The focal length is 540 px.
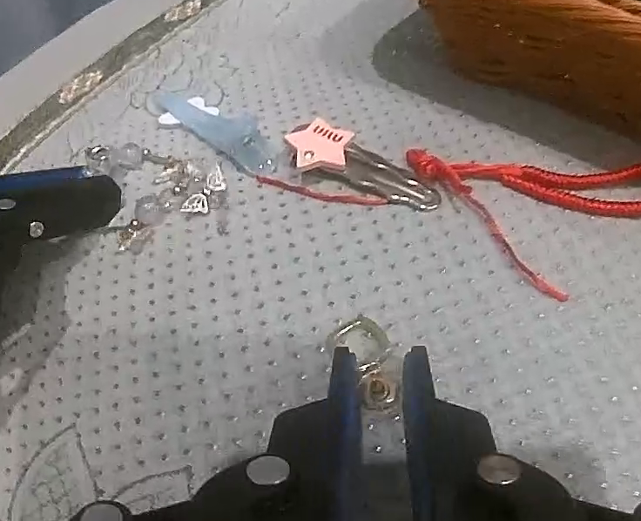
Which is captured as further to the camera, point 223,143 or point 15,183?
point 223,143

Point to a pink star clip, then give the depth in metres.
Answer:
[320, 143], 0.176 metres

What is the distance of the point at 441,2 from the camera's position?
172 mm

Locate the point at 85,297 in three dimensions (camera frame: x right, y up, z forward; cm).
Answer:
(-7.7, -1.3, 16.4)

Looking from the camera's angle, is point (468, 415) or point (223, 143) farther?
point (223, 143)

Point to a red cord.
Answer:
(549, 186)

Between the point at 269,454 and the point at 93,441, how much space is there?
72 millimetres

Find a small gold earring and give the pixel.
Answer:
(362, 339)

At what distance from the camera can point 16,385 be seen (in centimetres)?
14.6

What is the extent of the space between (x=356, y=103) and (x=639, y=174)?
0.363ft

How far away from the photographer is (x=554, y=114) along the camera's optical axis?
0.186 metres

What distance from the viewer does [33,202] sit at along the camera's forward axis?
0.495 feet

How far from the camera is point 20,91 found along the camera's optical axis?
287mm

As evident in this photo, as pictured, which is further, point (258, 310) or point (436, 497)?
point (258, 310)

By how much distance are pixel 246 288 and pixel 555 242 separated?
93 mm

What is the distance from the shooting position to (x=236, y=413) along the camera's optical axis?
5.21 inches

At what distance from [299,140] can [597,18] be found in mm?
102

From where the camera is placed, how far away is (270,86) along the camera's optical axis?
0.223m

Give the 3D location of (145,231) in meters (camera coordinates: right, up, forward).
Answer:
(-0.061, 0.010, 0.178)

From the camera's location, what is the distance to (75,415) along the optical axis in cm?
13.8
